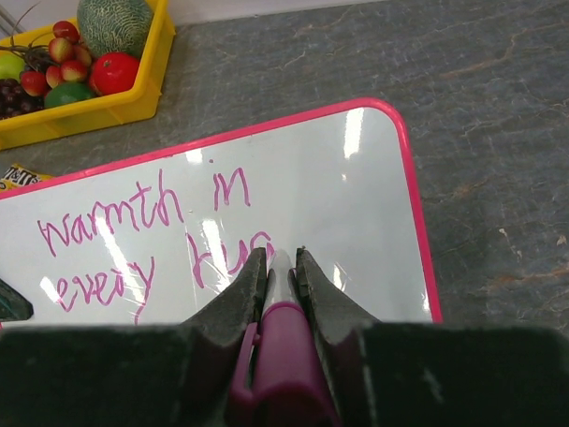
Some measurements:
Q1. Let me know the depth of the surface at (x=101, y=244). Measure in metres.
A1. approximately 0.277 m

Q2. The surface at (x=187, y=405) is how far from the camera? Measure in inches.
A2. approximately 1.5 in

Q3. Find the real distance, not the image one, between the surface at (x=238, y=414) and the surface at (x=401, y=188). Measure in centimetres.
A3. approximately 19.3 cm

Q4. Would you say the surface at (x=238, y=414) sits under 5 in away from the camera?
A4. yes

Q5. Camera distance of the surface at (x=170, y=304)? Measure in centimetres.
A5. approximately 27.0 cm

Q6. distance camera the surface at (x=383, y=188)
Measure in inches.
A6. approximately 9.1 in

